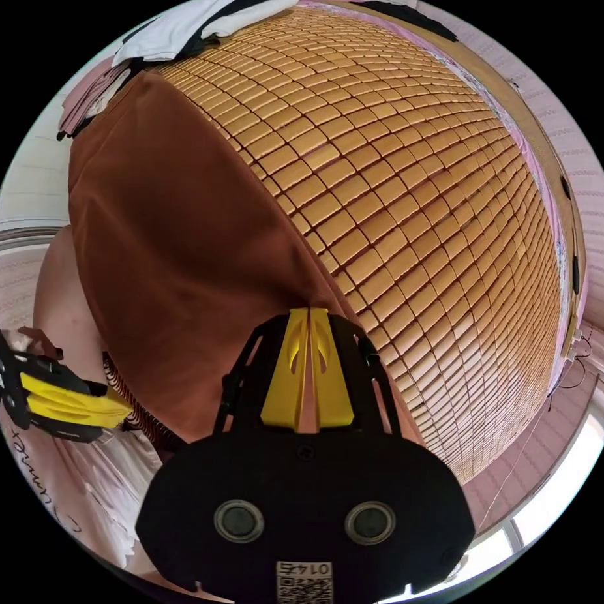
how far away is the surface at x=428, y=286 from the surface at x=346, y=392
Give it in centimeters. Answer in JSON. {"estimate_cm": 18.6}
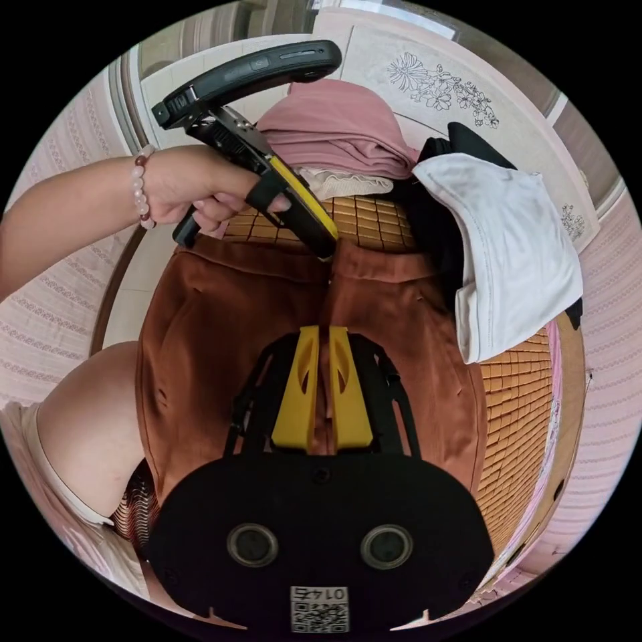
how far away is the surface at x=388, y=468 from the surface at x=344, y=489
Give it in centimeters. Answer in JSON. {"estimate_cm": 1.5}
